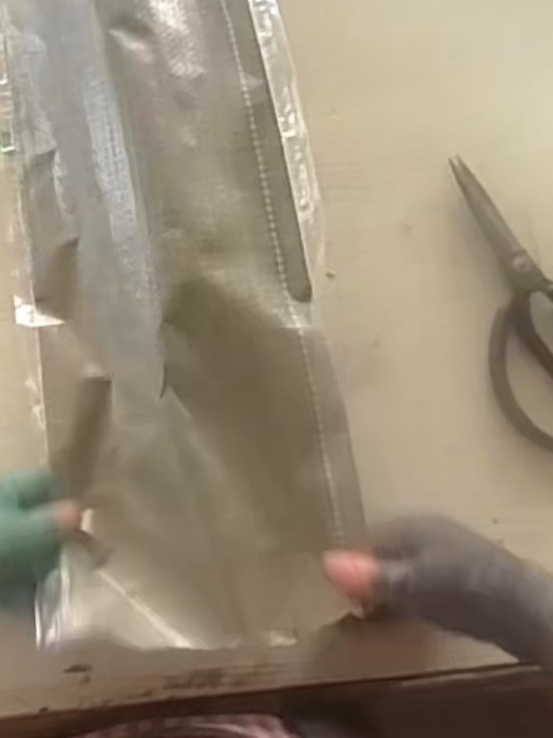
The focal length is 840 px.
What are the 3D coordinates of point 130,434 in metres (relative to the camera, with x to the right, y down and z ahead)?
(-0.094, 0.041, 0.527)

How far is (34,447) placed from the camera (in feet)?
1.727

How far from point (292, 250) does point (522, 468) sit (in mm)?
218

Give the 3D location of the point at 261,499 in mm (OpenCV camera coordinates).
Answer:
(-12, 77, 515)

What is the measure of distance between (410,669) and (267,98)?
0.379 metres

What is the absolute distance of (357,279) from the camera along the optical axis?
0.611 metres

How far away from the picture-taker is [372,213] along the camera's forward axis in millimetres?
632

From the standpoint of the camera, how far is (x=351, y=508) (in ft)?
1.719

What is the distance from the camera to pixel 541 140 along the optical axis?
2.214 ft

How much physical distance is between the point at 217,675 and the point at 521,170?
423mm

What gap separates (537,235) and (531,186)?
0.038 meters

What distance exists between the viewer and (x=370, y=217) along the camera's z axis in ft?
2.070

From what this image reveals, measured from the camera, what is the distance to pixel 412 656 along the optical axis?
55.0 cm

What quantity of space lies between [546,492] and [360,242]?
210 mm

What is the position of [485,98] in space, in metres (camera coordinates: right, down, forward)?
(0.158, -0.213, 0.682)

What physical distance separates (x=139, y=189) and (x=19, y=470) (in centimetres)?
19.5

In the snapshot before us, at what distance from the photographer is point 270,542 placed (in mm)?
513

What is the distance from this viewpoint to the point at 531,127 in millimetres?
677
